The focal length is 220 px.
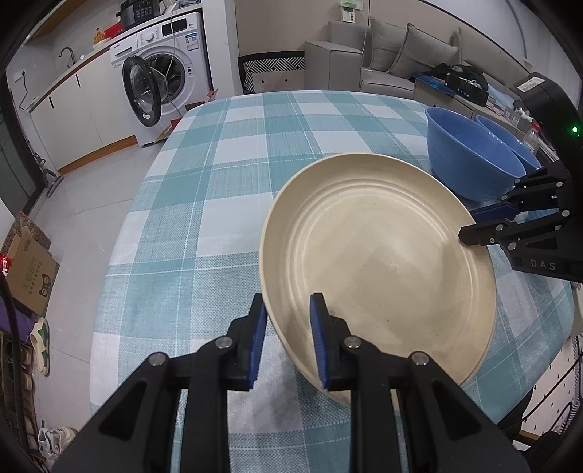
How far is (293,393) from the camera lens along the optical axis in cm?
12.5

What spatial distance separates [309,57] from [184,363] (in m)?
1.748

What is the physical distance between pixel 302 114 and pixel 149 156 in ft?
4.104

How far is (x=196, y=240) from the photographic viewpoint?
201 millimetres

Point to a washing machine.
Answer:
(164,73)

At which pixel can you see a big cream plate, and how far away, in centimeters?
[379, 254], 16.4 centimeters

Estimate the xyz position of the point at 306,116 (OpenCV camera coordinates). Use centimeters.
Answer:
(3.1, -23.3, 36.7)

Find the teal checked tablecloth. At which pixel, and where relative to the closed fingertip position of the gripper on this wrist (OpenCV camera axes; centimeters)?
(204, 203), offset (-9.3, -7.7, 10.1)

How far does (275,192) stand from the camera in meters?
0.239

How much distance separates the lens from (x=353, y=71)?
2.835 ft

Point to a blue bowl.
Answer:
[470,156]

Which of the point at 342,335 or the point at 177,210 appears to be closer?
the point at 342,335

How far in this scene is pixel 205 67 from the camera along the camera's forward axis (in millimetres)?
935

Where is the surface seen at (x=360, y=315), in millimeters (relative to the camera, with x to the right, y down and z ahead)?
(48, 49, 139)

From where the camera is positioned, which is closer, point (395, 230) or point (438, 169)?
point (395, 230)

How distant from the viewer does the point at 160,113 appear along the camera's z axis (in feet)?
2.863

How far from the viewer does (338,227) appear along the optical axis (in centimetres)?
17.1

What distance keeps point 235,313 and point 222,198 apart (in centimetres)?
13.1

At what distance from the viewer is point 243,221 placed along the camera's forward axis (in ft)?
0.703

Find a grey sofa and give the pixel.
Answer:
(383, 54)

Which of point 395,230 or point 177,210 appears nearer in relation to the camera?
point 395,230

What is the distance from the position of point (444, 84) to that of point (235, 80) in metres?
1.216
